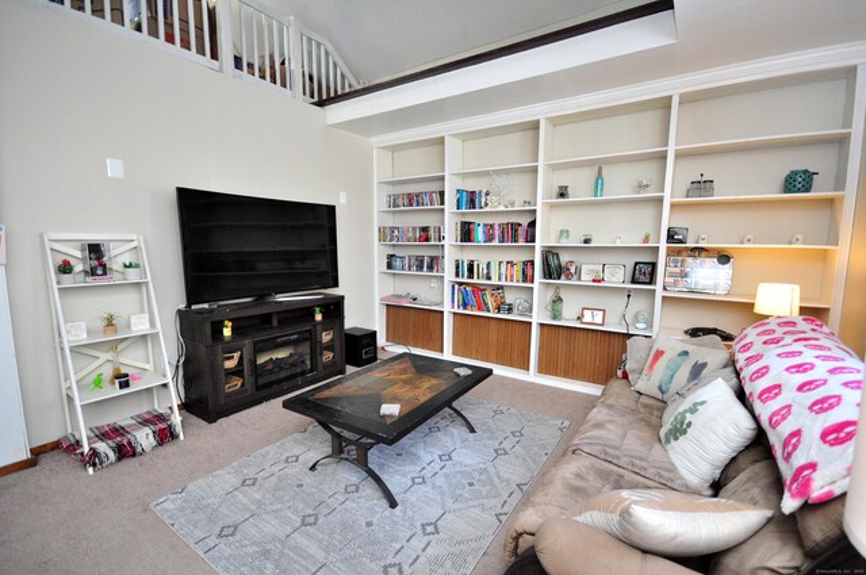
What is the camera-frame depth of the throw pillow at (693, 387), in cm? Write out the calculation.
Edge pixels: (661, 415), (740, 382)
True span across the line of sight ≈ 40.1 cm
Span in the image = √((740 − 661)² + (415 − 382)²) = 86 px
Focal length ≈ 390 px
Distance = focal length × true span ÷ span in the image = 390 × 40.1 ÷ 86 = 181.8 cm
